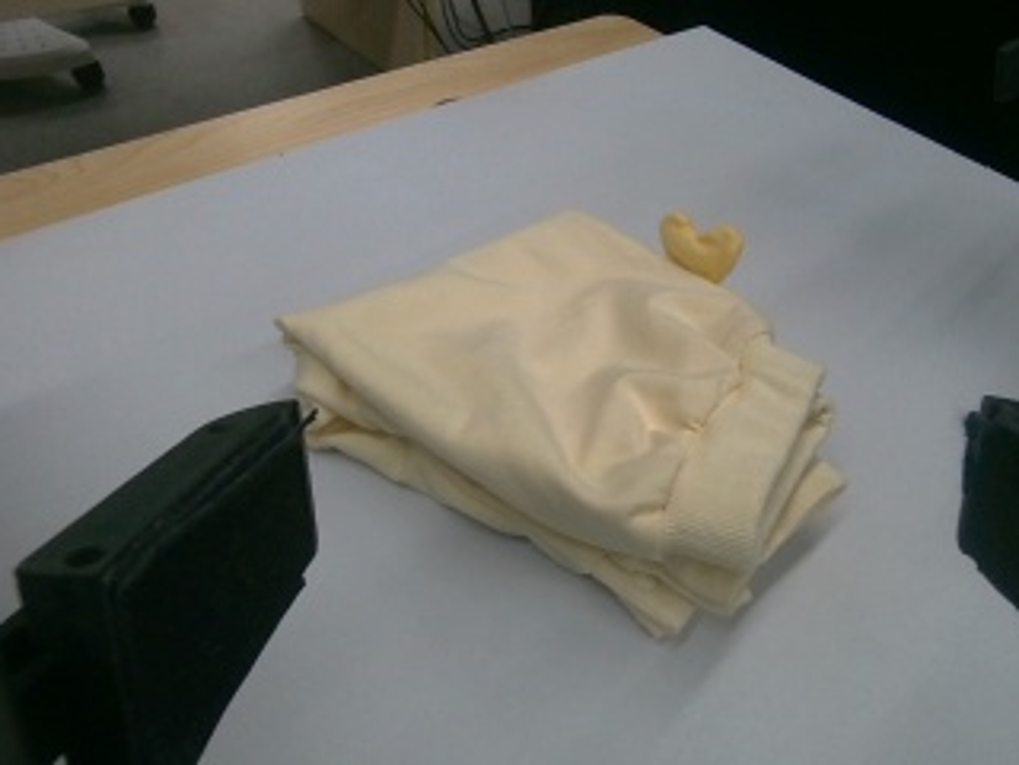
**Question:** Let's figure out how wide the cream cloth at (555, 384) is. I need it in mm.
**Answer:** 189 millimetres

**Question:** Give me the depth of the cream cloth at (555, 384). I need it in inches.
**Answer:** 10.7 inches

